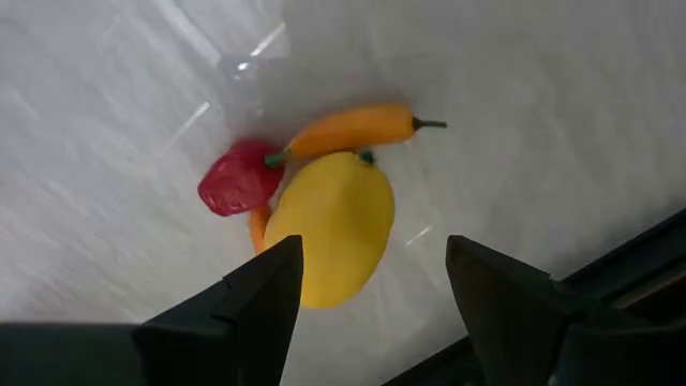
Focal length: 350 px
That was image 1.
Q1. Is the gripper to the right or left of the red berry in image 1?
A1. right

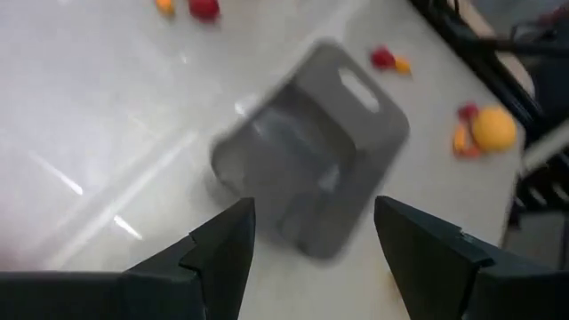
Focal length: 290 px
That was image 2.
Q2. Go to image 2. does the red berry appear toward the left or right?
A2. right

